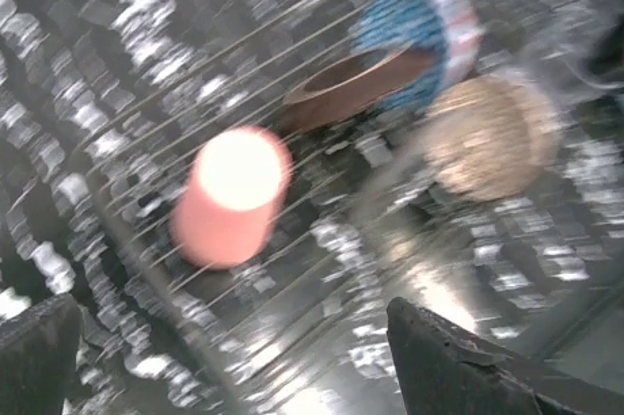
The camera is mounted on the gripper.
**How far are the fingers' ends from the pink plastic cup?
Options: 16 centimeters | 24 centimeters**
24 centimeters

